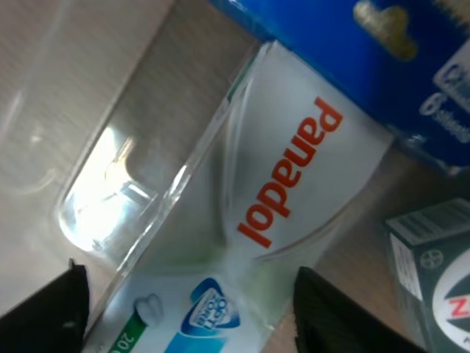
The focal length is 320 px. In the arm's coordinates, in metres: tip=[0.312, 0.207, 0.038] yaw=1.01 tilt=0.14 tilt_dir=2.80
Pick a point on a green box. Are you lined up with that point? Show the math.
Green box: at (446, 238)
Spot straight below the gripper: (190, 283)
Gap right in the image ≈ 0.095 m
Gap up in the image ≈ 0.004 m
Image right, in the arm's axes = (cos(yaw), sin(yaw)) = (cos(1.01), sin(1.01)) = (0.532, 0.847)
Image up, in the arm's axes = (-sin(yaw), cos(yaw)) = (-0.847, 0.532)
Move = gap right × image right + gap up × image up = 0.095 × (0.532, 0.847) + 0.004 × (-0.847, 0.532) = (0.047, 0.083) m
New position = tip + move = (0.312, 0.207) + (0.047, 0.083) = (0.359, 0.290) m
Length of the move = √(0.047² + 0.083²) = 0.095 m
Lined up (within 0.02 m)? 0.095 ≥ 0.02, so no
